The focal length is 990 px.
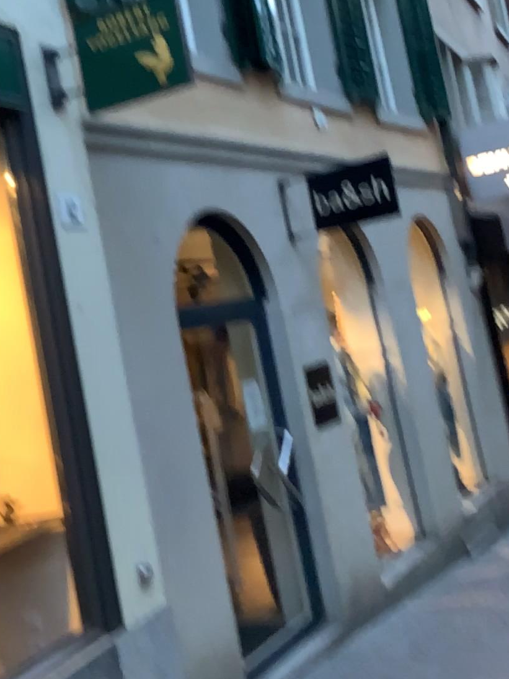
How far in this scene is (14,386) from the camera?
14.5 ft

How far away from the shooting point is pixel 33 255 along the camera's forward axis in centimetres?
436

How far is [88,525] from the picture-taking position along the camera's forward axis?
4.37 metres

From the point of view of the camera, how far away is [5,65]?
4217 mm

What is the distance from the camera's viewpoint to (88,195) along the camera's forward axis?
185 inches

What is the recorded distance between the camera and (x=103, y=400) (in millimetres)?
4554

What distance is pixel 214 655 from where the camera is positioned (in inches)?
197

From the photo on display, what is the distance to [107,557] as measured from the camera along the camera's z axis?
441 cm

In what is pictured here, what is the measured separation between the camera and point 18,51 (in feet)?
14.2
